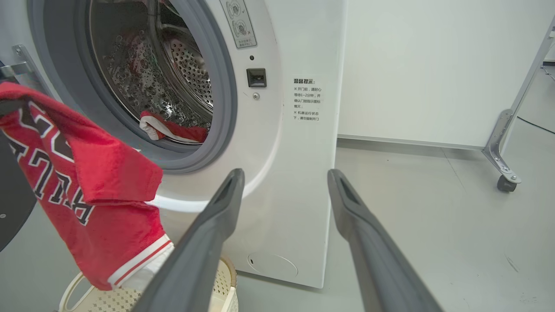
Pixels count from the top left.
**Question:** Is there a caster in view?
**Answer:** Yep.

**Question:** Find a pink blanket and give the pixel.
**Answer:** Not in frame.

